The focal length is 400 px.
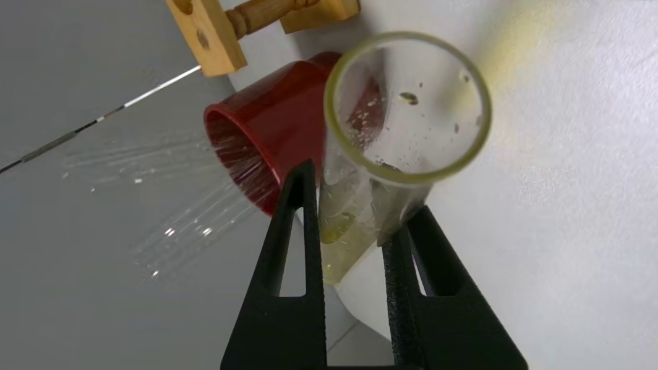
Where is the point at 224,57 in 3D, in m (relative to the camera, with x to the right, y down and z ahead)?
(-0.049, -0.059, 0.183)

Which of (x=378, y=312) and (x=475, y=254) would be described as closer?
(x=475, y=254)

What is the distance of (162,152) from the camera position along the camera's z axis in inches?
15.35

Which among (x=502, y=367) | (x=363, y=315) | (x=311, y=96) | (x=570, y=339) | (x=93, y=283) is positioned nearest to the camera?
(x=502, y=367)

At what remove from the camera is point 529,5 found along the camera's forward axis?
0.528ft

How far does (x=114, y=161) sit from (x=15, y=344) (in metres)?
0.185

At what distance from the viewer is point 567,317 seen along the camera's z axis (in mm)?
249

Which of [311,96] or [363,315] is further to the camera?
[363,315]

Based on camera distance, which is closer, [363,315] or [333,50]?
[333,50]

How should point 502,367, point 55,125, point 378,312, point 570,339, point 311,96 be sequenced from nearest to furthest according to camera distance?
1. point 502,367
2. point 311,96
3. point 570,339
4. point 55,125
5. point 378,312

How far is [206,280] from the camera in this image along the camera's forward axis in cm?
44.2

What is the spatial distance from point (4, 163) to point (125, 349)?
8.39 inches

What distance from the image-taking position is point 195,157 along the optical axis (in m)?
0.411

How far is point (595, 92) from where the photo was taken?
16.2 cm

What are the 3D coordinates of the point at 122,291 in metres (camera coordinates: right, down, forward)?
(-0.207, 0.107, 0.388)

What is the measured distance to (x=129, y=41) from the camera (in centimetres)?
35.5

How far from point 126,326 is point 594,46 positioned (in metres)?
0.438

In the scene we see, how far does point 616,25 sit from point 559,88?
3.1cm

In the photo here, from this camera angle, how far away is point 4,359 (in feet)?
1.110

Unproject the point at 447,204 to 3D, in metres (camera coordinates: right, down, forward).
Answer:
(0.079, 0.013, 0.270)

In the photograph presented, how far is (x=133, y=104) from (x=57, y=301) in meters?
0.196

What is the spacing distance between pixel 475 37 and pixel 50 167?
0.347 meters

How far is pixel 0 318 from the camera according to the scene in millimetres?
332
